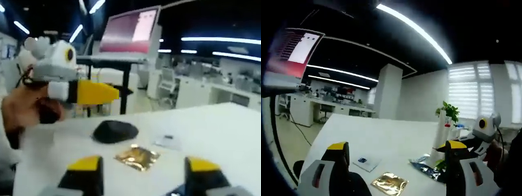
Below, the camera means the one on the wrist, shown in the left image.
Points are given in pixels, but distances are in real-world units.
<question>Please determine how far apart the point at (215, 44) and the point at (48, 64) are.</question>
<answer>18.4 feet</answer>
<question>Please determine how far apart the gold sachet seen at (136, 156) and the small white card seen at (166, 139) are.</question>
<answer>0.3 feet</answer>
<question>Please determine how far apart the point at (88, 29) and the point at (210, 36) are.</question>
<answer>14.7 feet</answer>
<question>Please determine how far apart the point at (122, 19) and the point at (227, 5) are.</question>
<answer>10.8 feet</answer>
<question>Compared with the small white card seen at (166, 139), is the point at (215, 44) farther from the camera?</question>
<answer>Yes</answer>
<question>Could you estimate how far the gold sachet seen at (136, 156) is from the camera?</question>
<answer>0.8 feet</answer>
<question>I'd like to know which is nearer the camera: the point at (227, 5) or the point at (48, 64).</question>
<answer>The point at (48, 64)</answer>
